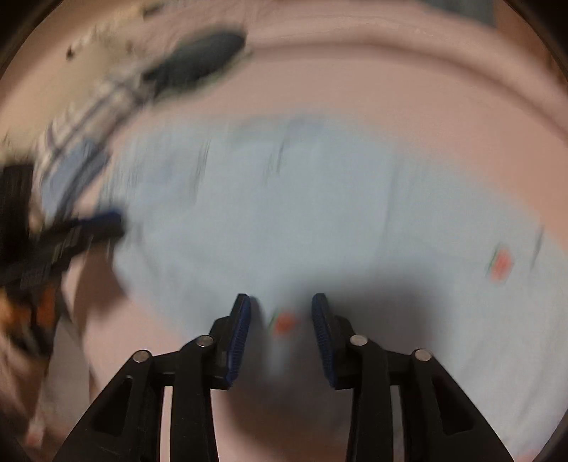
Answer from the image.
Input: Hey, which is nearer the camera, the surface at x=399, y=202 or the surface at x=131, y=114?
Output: The surface at x=399, y=202.
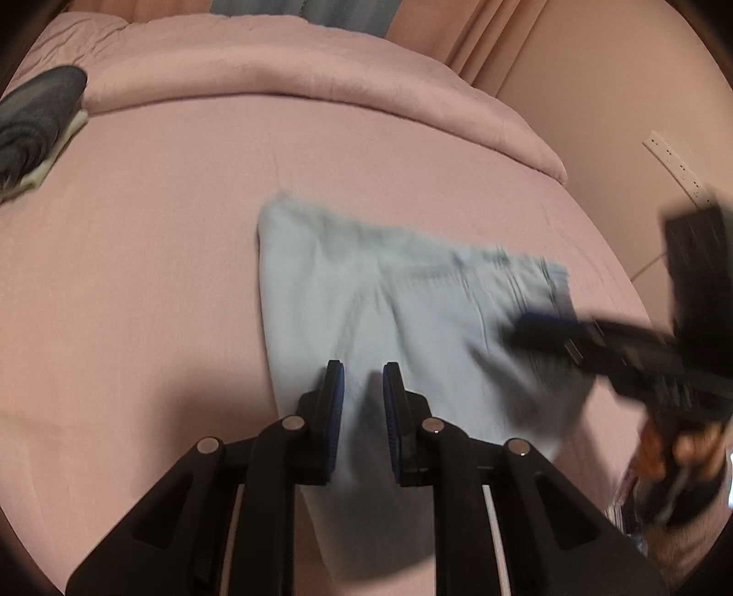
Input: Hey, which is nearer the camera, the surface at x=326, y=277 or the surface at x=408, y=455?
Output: The surface at x=408, y=455.
